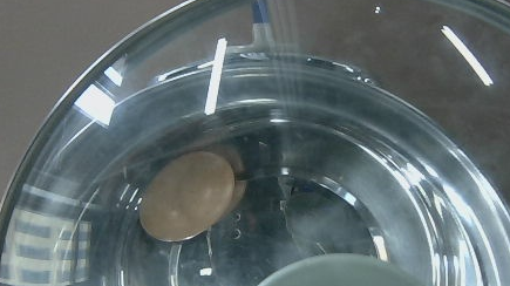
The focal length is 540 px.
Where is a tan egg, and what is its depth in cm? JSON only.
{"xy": [188, 195], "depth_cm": 26.4}
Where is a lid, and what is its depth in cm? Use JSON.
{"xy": [392, 117], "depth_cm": 24.2}
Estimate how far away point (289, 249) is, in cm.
29.0
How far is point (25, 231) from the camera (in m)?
0.20
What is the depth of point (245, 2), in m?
0.20
